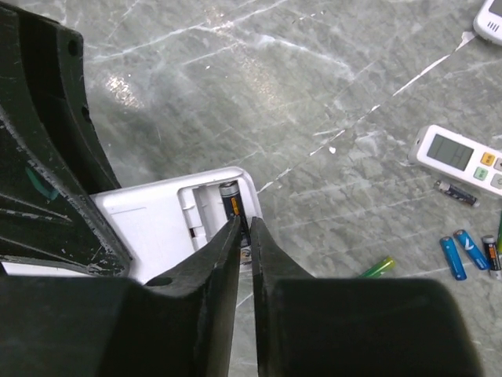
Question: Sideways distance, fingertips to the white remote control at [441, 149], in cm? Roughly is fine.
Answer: 17 centimeters to the right

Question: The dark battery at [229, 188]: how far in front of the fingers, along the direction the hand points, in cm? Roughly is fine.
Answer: 1 centimeter

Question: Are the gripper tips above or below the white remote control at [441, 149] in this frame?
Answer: below

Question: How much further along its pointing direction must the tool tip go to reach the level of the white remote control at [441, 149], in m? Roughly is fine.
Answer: 0.12 meters

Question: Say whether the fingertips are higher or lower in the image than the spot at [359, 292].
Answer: higher

